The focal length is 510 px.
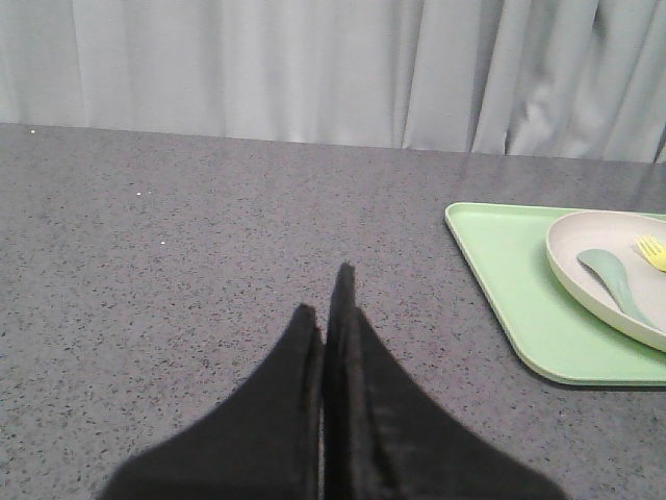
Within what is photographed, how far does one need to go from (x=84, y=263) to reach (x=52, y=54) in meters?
0.350

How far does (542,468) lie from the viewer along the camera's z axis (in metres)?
0.316

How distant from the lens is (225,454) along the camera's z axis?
6.2 cm

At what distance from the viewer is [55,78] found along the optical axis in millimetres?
663

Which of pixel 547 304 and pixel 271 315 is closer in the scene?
pixel 271 315

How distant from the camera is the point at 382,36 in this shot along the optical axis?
2.242ft

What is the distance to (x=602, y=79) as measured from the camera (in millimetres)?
750

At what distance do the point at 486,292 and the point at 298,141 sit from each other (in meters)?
0.396

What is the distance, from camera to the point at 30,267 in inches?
16.99

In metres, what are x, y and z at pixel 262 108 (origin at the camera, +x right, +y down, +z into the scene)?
(-0.100, -0.166, 0.722)

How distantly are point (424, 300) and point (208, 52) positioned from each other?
0.443m

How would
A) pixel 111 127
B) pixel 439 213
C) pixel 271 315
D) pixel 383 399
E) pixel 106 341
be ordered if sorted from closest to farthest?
1. pixel 383 399
2. pixel 106 341
3. pixel 271 315
4. pixel 439 213
5. pixel 111 127

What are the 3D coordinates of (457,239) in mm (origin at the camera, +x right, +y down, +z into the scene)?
(128, 13, 529)

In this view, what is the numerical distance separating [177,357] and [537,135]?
640 mm

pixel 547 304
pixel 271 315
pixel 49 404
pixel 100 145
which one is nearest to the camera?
pixel 49 404

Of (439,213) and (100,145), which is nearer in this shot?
(439,213)

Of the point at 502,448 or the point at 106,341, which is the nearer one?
the point at 502,448

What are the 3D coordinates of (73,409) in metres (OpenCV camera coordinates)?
(-0.160, 0.113, 0.317)

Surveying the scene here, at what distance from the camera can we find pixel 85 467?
0.286 m

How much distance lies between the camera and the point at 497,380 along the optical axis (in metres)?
0.375

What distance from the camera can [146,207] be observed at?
53.6cm

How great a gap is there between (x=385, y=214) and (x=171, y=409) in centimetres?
32.9

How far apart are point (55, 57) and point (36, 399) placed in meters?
0.490
